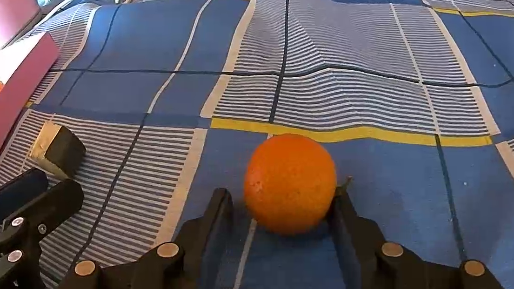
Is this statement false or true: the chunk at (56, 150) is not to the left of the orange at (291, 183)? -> False
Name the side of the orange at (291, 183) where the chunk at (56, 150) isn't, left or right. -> Right
